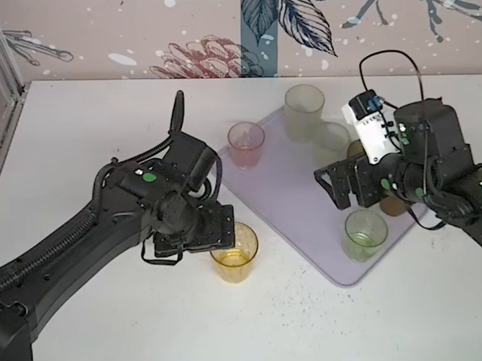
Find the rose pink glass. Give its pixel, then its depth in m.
(244, 138), 1.075 m
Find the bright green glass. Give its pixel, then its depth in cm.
(365, 232), 95.8 cm
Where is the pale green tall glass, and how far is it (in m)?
(302, 100), 1.058 m
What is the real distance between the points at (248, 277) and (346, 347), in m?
0.198
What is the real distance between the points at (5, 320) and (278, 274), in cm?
57.7
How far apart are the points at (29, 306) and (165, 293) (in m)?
0.482
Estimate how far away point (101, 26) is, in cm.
114.7
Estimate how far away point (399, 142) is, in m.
0.619
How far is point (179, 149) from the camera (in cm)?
67.8
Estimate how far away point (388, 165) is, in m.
0.674
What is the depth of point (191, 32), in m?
1.172
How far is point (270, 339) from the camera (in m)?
0.866
